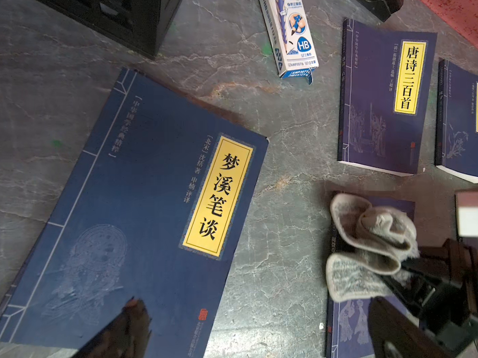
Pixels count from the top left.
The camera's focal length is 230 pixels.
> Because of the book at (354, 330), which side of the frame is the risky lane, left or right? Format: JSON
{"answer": "right"}
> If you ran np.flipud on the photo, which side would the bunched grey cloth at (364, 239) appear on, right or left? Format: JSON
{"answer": "right"}
